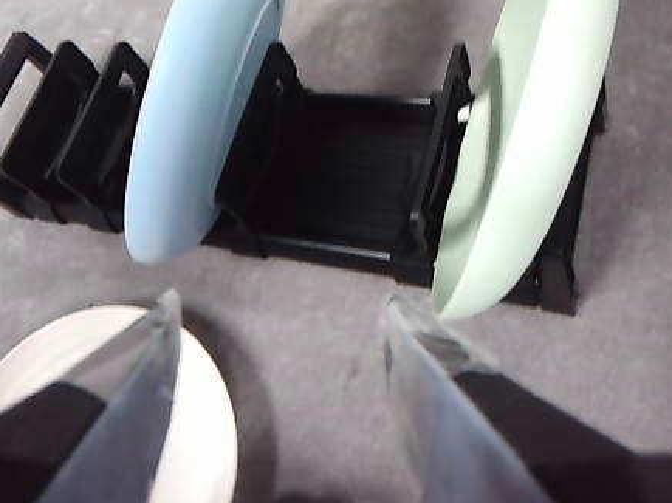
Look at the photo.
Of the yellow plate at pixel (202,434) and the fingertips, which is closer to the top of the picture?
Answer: the fingertips
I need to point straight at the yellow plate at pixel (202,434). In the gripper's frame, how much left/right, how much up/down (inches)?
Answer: 1.7 in to the left, 7.6 in down
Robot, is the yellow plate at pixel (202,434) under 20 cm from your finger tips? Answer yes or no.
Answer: no
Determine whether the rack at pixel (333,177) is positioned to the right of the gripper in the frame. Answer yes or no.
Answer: yes
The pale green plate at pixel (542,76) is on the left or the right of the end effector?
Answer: right
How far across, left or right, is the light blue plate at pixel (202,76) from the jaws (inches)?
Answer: 1.3 in to the left
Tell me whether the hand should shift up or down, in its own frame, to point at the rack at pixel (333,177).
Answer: down
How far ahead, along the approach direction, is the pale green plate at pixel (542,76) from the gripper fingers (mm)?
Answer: 92 mm
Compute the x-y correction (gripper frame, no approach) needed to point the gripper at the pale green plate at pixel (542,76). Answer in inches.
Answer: 3.1 in to the right, 1.0 in up
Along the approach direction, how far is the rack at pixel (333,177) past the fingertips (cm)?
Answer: 29.2 cm
